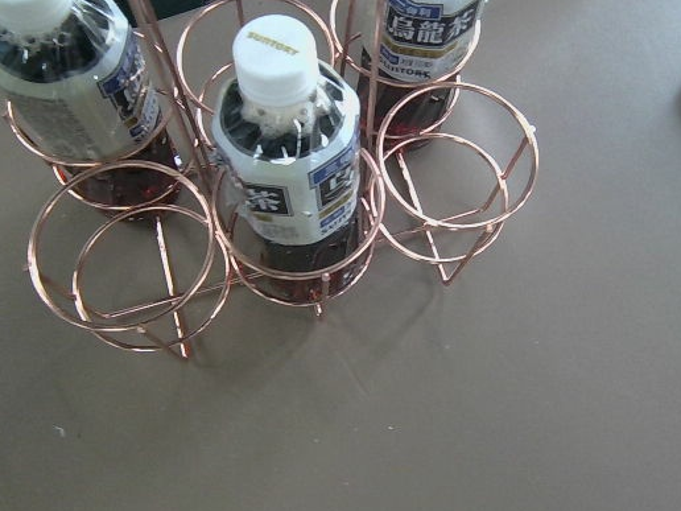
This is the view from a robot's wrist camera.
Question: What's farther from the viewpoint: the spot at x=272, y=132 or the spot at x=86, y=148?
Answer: The spot at x=86, y=148 lies farther out.

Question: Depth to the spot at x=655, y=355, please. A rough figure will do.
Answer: Approximately 16 inches.

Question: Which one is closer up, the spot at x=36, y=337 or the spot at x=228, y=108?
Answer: The spot at x=228, y=108, it seems.

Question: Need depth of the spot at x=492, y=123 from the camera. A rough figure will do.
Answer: It's roughly 18 inches from the lens.

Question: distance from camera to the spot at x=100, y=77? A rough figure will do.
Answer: 10 inches from the camera.

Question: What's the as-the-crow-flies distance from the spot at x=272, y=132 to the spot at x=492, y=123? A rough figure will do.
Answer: Estimated: 11 inches.

